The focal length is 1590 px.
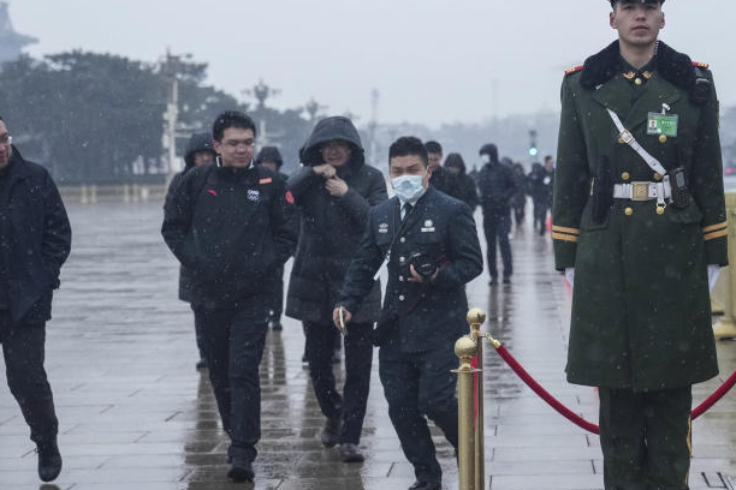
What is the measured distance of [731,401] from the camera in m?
9.62

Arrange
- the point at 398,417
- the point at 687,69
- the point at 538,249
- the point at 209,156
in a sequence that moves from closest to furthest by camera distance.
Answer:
the point at 687,69 → the point at 398,417 → the point at 209,156 → the point at 538,249

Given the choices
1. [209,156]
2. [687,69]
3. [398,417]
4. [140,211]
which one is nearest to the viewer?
[687,69]

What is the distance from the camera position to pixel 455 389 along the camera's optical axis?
22.3 ft

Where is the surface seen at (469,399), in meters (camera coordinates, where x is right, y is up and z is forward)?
(0.31, -0.47, 4.88)

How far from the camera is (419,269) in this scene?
6.70 metres

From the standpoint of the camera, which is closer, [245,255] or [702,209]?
[702,209]

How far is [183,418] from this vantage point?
957 cm

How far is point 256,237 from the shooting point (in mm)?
7810

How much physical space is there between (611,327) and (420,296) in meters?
1.71

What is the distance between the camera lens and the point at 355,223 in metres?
8.34

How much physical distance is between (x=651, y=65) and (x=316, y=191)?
335 centimetres

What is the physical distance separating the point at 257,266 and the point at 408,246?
109 centimetres

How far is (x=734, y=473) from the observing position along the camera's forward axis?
24.1 ft

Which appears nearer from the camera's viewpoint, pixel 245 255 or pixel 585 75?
pixel 585 75

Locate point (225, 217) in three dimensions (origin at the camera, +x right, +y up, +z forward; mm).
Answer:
(-700, 133, 7812)

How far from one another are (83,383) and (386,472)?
4256mm

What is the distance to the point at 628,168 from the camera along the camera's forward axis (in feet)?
17.2

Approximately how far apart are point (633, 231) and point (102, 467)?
3734 mm

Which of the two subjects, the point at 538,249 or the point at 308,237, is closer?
the point at 308,237

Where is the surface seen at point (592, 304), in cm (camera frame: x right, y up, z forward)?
(75, -20, 530)

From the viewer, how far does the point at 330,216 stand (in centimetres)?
839

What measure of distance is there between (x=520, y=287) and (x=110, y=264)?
29.9 ft
